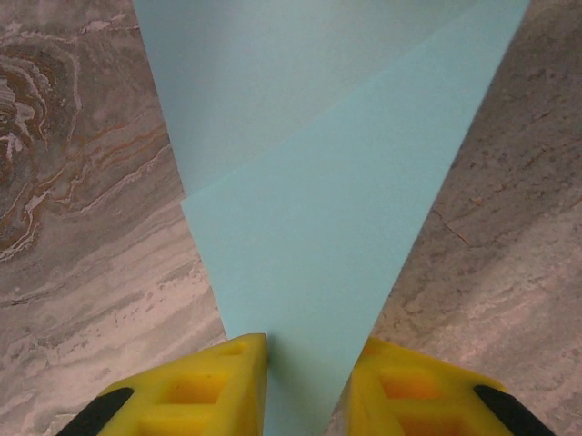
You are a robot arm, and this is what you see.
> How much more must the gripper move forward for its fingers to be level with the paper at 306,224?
0.4 inches
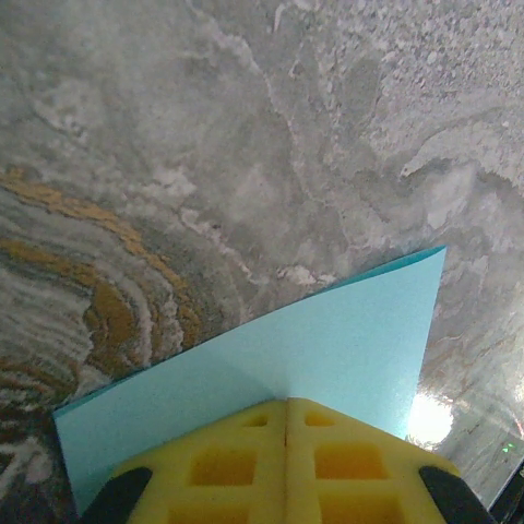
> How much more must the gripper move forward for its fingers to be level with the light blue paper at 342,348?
0.5 inches
